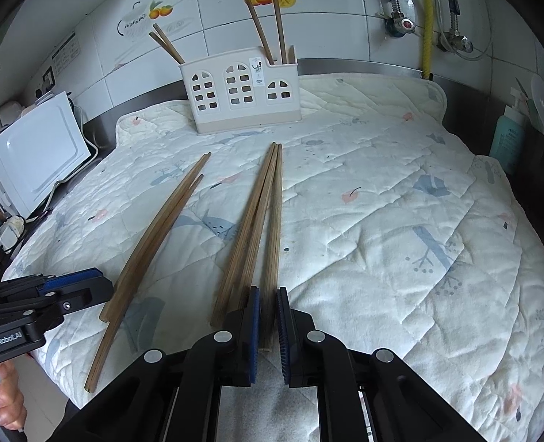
Is the white quilted cloth near column 394, row 216 more in the foreground than the surface at column 122, row 203? Return a boolean.
Answer:
True
The surface at column 232, row 61 — depth?
Answer:
288 mm, roughly.
Say the depth of the surface at column 324, row 265.
Answer:
The camera is 139 mm from the surface at column 324, row 265.
From the camera, how far is the surface at column 118, row 251?
Answer:
Close to 174 mm.
Which is closer: the surface at column 136, row 240, the surface at column 450, row 157?
Answer:
the surface at column 136, row 240
What's the camera's distance to the surface at column 83, row 198?
Answer:
283 mm.
